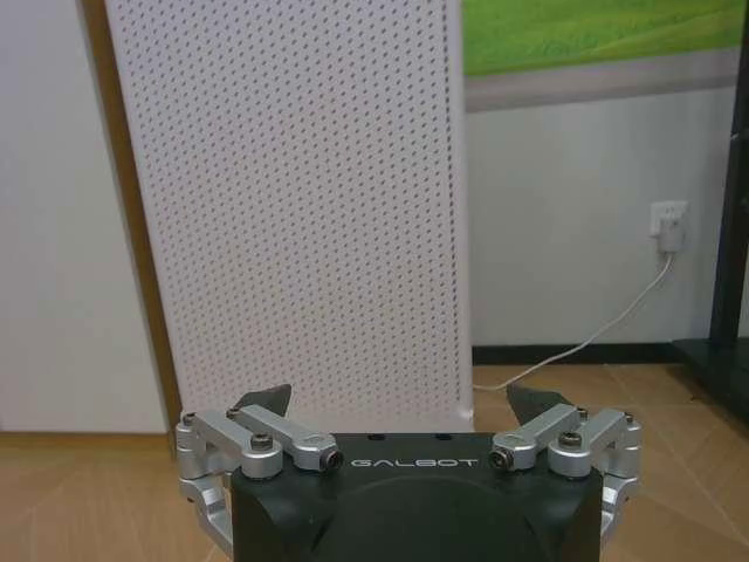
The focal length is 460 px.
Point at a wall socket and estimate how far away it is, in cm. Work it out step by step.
Location: (664, 210)
Edges: (651, 218), (682, 218)
Apparent size = 682 - 651 = 31 px
Real size ≈ 7.2 cm
Distance = focal length × real size / apparent size = 460 × 7.2 / 31 = 106.8 cm
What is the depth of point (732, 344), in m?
1.080
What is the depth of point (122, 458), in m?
0.997
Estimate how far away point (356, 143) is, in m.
0.710
